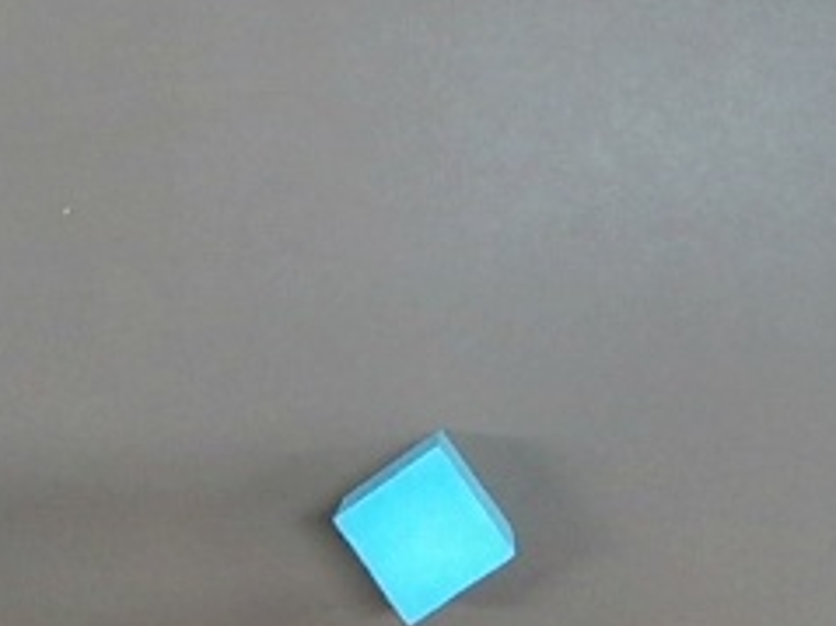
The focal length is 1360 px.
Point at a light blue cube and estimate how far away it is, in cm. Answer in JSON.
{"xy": [421, 522], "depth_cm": 60.6}
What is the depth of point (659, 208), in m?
0.639
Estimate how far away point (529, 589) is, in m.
0.664
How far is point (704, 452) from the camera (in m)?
0.651
